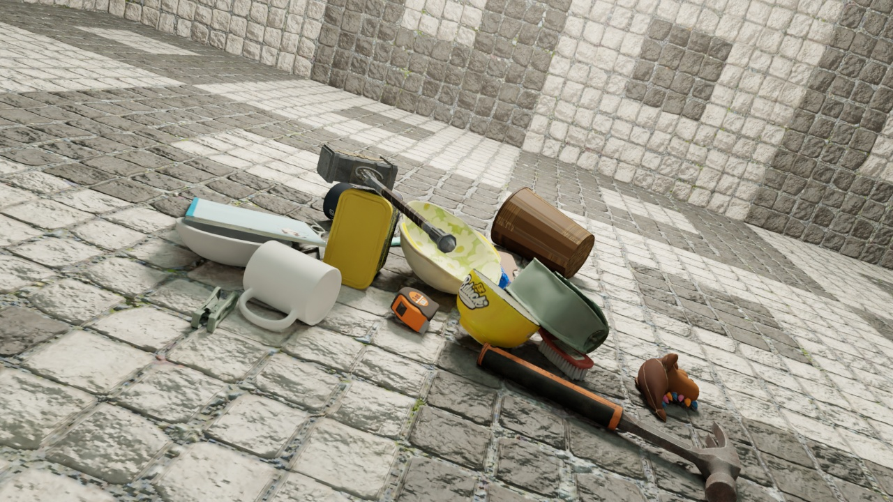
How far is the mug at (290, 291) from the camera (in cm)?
76.0
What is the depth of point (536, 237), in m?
1.20
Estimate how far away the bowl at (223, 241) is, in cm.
84.7
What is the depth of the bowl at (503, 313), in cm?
84.6
